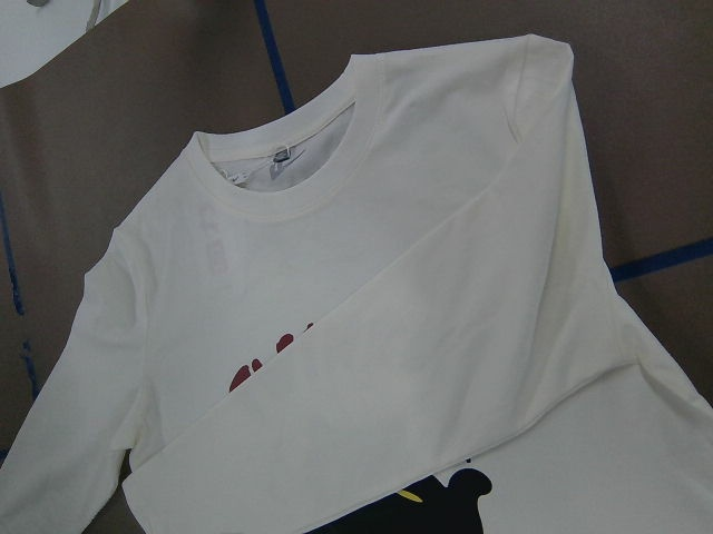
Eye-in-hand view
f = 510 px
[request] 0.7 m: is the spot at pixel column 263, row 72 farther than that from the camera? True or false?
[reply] False.
